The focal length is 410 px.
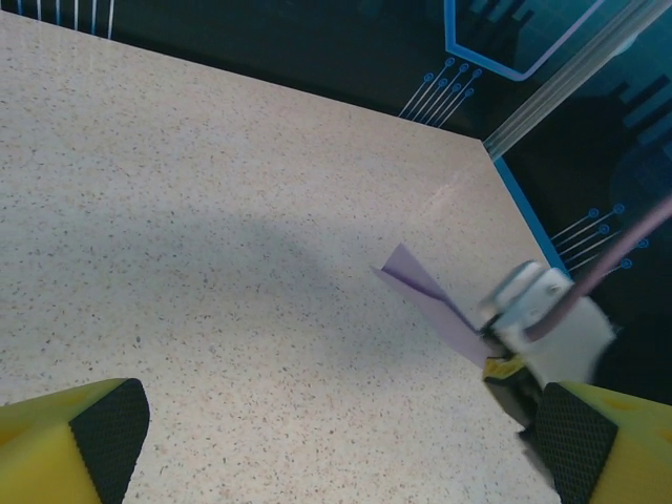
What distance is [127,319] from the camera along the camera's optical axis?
354 mm

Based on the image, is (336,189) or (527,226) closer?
(336,189)

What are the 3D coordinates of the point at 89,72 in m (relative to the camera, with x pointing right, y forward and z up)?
(-0.291, 0.477, 0.211)

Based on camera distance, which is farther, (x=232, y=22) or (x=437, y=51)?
(x=437, y=51)

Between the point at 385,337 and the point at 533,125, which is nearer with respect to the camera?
the point at 385,337

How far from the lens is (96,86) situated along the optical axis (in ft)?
1.549

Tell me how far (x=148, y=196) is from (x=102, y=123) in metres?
0.106

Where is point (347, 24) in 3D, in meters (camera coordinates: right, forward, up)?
(0.017, 0.621, 0.347)

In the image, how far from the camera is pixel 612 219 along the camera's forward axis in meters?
0.754

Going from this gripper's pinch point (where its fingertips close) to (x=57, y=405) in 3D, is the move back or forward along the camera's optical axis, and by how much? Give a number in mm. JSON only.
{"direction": "back", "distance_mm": 18}

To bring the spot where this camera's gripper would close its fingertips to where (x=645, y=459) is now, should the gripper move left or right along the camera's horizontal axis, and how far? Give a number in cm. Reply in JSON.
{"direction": "right", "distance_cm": 4.6}

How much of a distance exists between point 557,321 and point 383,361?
271mm

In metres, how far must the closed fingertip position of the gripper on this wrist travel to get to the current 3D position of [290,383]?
0.320

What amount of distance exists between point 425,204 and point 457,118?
29.4 cm

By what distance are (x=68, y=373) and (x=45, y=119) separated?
0.270 m

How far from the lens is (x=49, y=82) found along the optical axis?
1.458 feet

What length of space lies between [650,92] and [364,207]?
566 millimetres

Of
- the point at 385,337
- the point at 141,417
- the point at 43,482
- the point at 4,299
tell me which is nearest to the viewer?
the point at 43,482

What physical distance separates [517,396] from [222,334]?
25.9cm

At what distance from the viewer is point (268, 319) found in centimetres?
42.1

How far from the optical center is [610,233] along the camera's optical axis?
756mm

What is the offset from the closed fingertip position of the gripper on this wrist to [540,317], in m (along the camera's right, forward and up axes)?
(0.110, 0.129, -0.002)

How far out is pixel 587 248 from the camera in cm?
78.9

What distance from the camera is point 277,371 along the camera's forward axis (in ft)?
1.300

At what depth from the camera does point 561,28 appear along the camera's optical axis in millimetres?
724

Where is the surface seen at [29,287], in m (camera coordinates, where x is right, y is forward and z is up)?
(-0.250, 0.330, -0.029)

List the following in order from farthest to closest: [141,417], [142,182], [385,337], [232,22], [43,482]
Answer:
[232,22]
[385,337]
[142,182]
[141,417]
[43,482]
